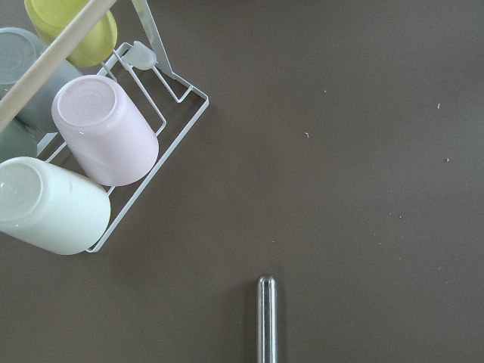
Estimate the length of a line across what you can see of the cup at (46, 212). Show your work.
Real size ≈ 6.5 cm
Edge pixels: (35, 245), (63, 169)
Size in the image = sqrt((63 - 35)^2 + (245 - 169)^2) = 81 px
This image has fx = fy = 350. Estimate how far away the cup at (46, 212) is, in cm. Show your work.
Depth = focal length * real size / size in the image = 350 * 6.5 / 81 = 28.1 cm
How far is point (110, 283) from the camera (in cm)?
40.2
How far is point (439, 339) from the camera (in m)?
0.399
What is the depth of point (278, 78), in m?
0.455
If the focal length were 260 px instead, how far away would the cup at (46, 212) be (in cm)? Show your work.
Depth = focal length * real size / size in the image = 260 * 6.5 / 81 = 20.9 cm
